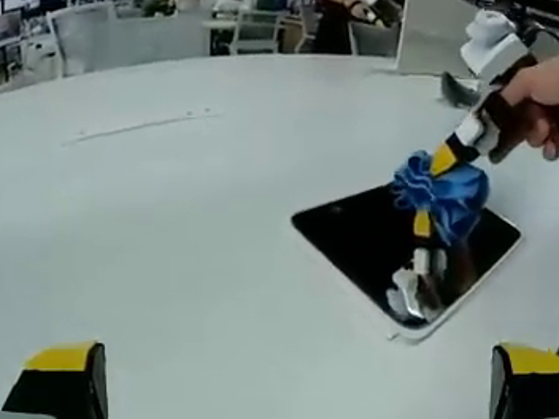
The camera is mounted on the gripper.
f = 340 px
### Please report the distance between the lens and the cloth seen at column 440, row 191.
33.7 centimeters

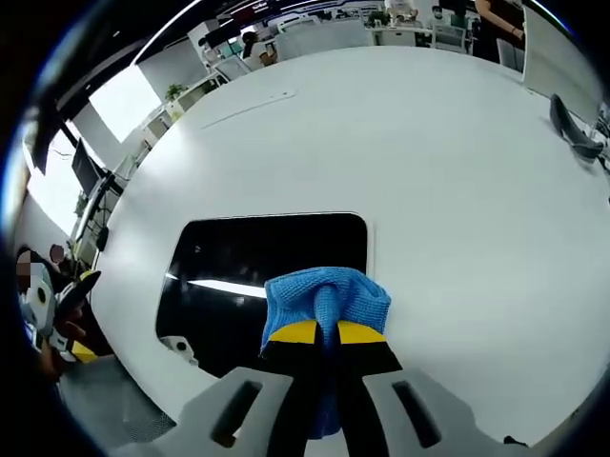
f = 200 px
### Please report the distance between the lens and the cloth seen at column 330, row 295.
10.8 centimeters

